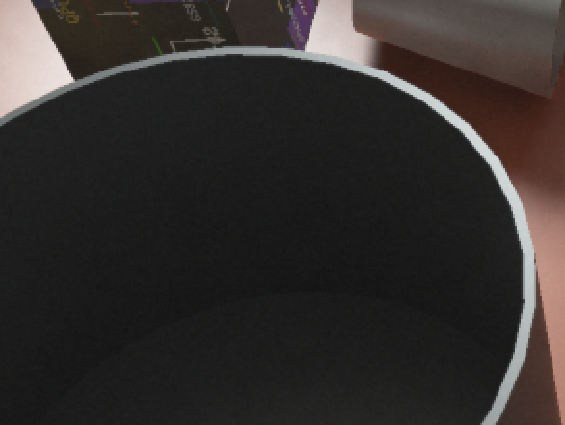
Input: What depth would a depth sensor at the camera report for pixel x=506, y=306?
Output: About 579 millimetres
Input: Let me know the depth of the pot @ x=184, y=396.
Output: About 639 millimetres
Input: Estimate the distance from the camera to pixel x=31, y=304.
Output: About 622 millimetres
Input: how far is it the pot @ x=184, y=396 to pixel x=405, y=348
Output: About 76 millimetres
Input: Estimate the distance from the camera to pixel x=81, y=26.
Output: About 643 millimetres
Input: distance camera pixel x=405, y=348
Output: About 630 millimetres
